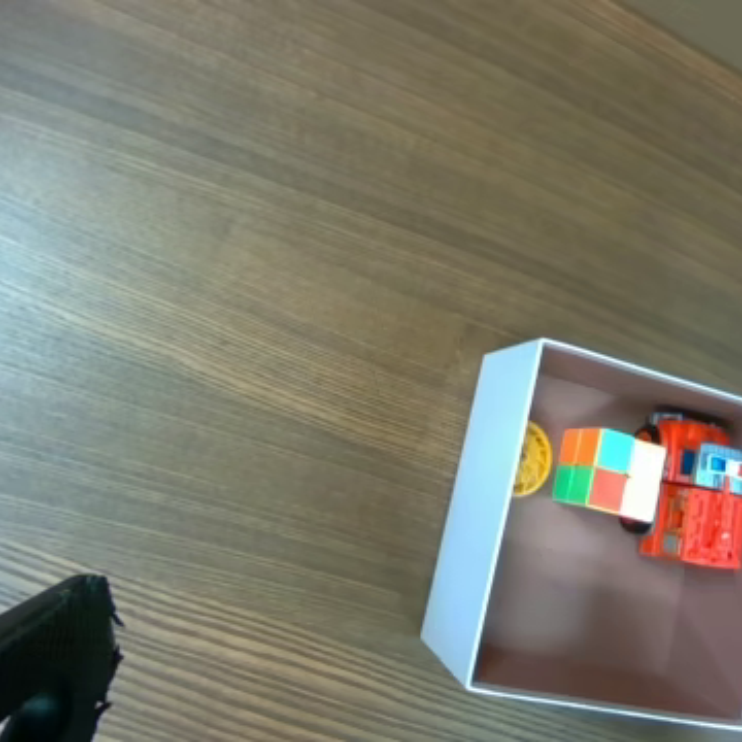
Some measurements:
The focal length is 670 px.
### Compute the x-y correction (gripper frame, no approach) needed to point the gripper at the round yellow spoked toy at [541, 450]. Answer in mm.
Right 70 mm, down 175 mm.

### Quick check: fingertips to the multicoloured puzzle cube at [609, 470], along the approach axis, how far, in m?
0.278 m.

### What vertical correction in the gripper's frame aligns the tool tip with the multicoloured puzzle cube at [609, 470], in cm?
Down 16.6 cm.

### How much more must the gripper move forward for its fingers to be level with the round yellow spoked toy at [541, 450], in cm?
31.5 cm.

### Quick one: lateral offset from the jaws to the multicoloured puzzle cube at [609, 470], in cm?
Right 10.7 cm.

